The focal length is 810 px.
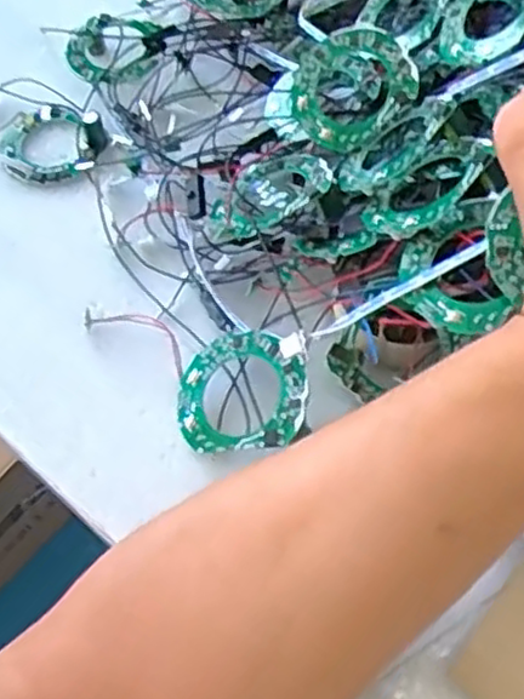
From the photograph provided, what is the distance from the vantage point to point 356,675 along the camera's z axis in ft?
0.958

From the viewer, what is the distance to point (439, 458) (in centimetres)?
25.9

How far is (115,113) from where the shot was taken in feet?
1.638

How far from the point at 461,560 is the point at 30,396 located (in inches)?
9.05

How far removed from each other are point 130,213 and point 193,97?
0.103m

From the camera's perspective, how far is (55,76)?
561 millimetres

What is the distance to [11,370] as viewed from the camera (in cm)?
41.4

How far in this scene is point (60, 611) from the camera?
31.4 cm

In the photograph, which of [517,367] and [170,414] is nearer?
[517,367]

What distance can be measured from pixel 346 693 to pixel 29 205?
0.321 m

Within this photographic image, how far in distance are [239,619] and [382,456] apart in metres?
0.074

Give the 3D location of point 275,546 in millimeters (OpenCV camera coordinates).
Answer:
(5, 66, 277)

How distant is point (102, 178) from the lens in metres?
0.468

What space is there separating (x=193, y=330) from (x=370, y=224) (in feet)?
0.361

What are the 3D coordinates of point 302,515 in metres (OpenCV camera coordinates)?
(0.013, 0.055, 0.276)

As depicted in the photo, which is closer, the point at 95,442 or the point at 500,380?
the point at 500,380

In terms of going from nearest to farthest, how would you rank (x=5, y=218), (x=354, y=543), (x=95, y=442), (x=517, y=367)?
1. (x=517, y=367)
2. (x=354, y=543)
3. (x=95, y=442)
4. (x=5, y=218)

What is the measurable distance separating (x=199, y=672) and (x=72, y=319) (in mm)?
206

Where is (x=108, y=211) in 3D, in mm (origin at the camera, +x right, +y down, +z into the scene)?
(-89, -81, 464)

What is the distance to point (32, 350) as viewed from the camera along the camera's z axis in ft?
1.366

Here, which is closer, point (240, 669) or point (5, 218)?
point (240, 669)

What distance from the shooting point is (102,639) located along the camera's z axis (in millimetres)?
292

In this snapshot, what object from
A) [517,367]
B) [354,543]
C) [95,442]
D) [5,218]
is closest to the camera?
[517,367]
